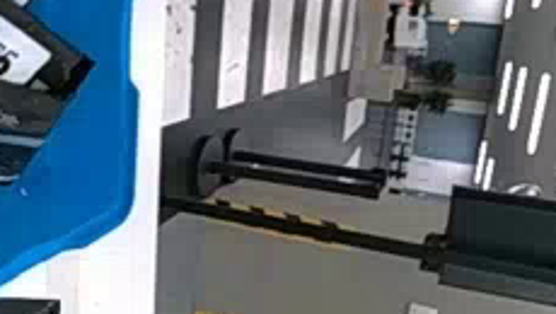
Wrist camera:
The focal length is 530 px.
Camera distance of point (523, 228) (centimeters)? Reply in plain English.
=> In this image, the depth of point (523, 228) is roughly 163.6 centimeters.
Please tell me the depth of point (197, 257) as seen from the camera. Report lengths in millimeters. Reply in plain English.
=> The range from the camera to point (197, 257) is 2776 millimeters.
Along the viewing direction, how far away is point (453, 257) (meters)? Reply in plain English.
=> From the lens, point (453, 257) is about 1.635 meters away.
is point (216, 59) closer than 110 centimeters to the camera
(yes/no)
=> No
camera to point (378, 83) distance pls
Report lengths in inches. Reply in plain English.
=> Point (378, 83) is at a depth of 286.1 inches.
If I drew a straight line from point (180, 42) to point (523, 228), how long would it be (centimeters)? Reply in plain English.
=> Going straight from point (180, 42) to point (523, 228) covers 149.9 centimeters.
